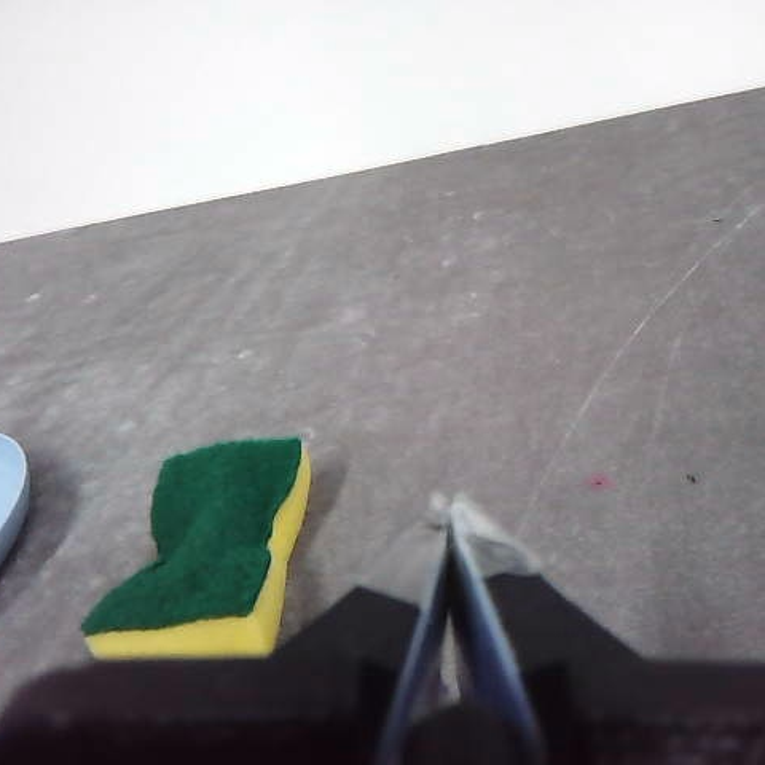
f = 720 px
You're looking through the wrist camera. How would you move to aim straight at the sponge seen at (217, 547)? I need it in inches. 3.5 in left, 3.5 in down
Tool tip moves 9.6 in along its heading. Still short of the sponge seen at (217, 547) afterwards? no
